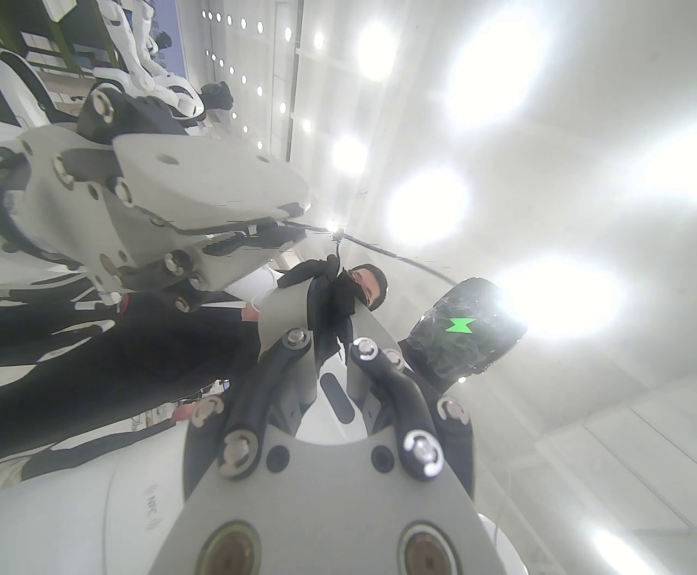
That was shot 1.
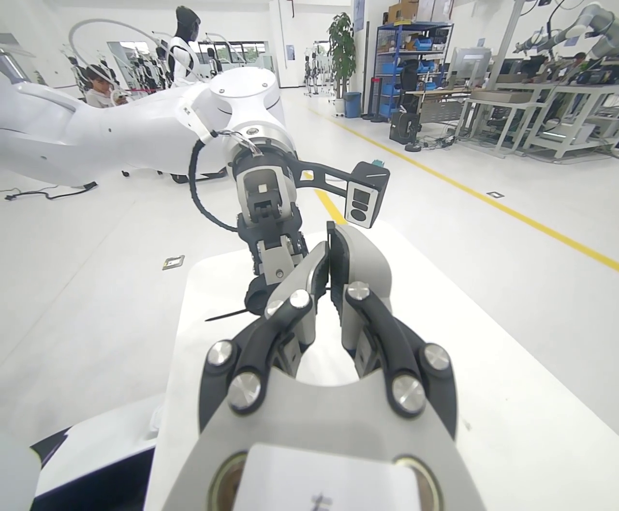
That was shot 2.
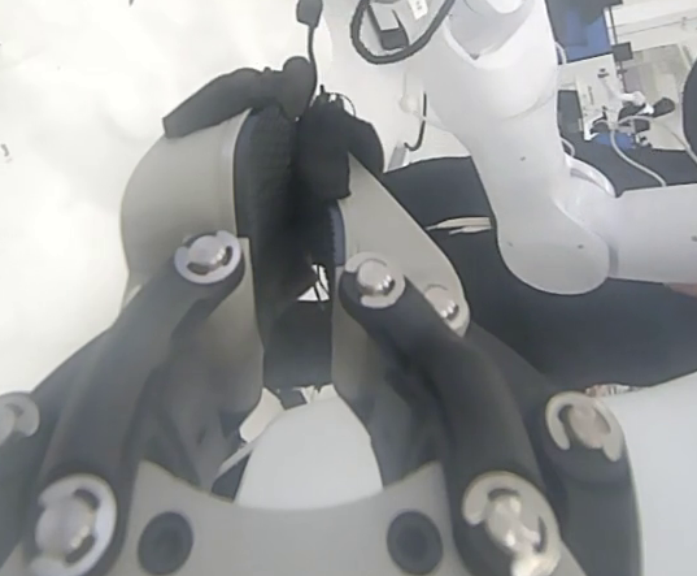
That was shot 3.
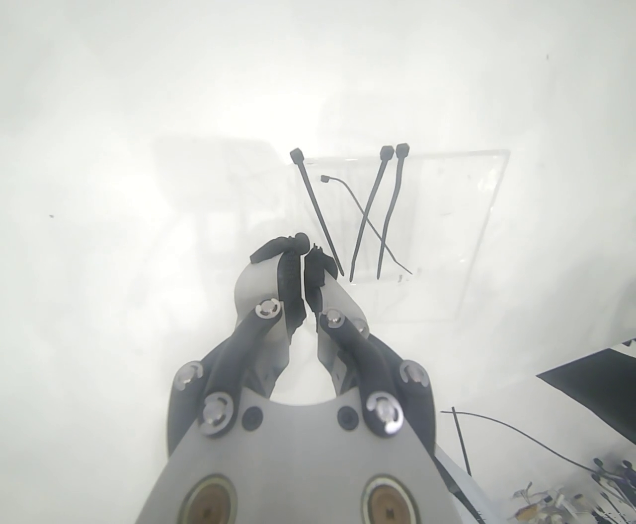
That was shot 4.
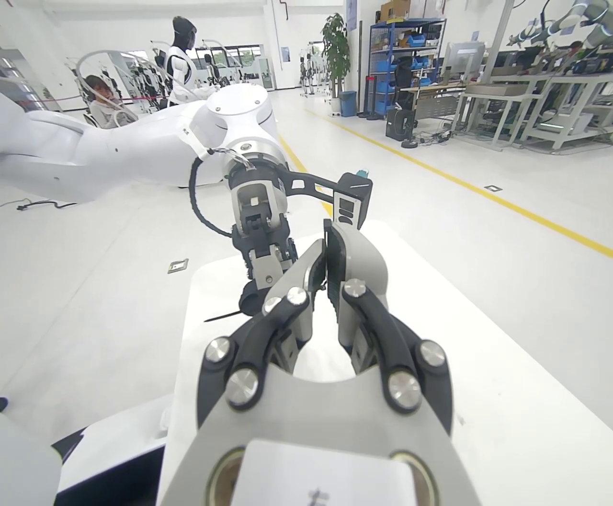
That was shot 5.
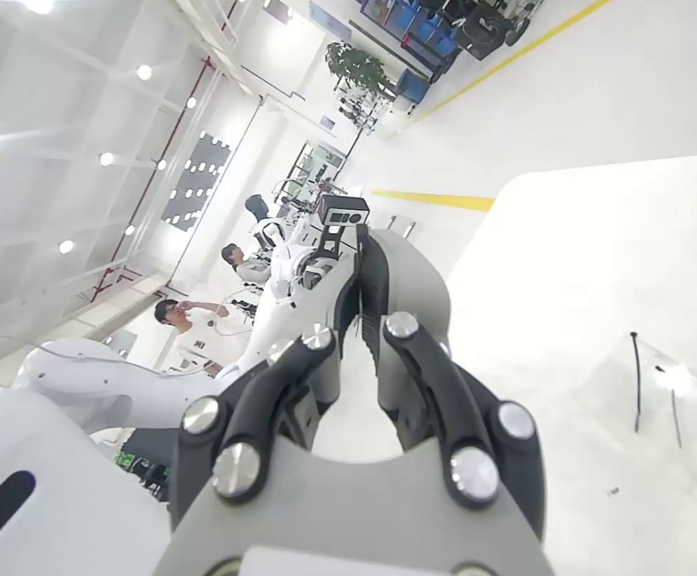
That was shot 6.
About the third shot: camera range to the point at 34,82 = 0.4 meters.
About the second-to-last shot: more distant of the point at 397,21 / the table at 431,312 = The point at 397,21.
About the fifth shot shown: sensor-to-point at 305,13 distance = 5.3 meters.
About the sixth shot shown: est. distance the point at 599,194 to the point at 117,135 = 7.2 meters.
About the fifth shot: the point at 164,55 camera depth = 2.2 meters.
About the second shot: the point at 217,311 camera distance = 0.5 meters.
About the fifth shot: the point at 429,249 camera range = 1.6 meters.
